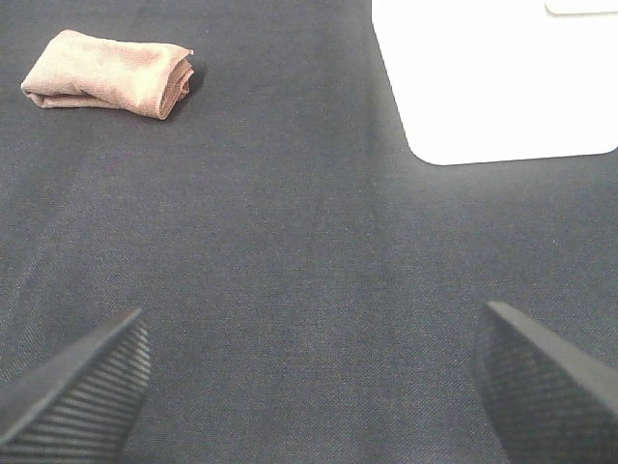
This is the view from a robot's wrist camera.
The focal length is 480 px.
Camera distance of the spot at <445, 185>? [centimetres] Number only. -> 45.8
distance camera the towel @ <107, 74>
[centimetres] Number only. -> 51.9
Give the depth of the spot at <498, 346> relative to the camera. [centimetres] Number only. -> 10.7
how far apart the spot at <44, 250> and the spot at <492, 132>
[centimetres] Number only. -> 42.2
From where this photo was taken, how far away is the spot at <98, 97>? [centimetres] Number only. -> 52.0
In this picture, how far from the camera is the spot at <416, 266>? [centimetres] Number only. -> 40.3
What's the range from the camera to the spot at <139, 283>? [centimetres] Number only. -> 39.4
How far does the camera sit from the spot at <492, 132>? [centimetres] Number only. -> 47.2
